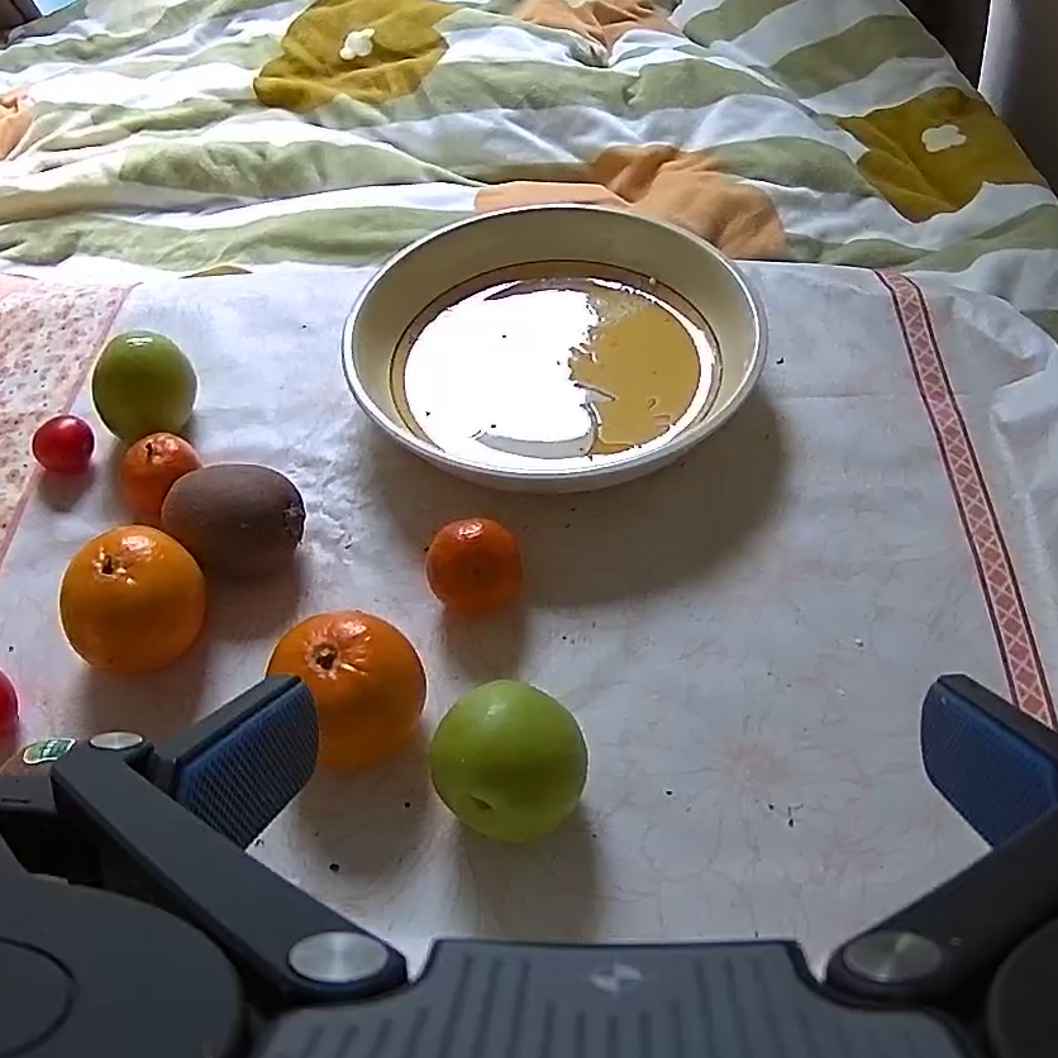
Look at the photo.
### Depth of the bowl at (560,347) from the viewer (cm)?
About 46.9 cm

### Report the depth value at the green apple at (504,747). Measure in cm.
About 28.7 cm

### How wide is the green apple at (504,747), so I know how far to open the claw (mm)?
About 52 mm

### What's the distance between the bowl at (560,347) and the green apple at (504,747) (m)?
About 0.234 m

